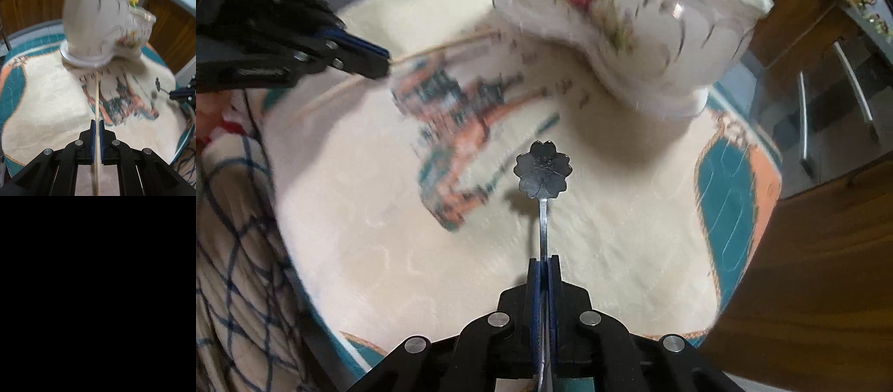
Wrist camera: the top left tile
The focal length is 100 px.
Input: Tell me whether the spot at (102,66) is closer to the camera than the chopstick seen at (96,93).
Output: nope
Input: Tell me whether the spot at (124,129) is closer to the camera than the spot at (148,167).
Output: nope
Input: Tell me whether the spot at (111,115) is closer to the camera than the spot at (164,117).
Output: yep
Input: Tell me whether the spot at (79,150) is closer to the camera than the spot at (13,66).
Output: yep
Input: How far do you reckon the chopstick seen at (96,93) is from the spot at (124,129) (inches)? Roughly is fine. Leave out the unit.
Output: 3
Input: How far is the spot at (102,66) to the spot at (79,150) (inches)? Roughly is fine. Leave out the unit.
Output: 6
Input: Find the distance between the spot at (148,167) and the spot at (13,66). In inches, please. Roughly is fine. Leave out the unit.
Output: 10
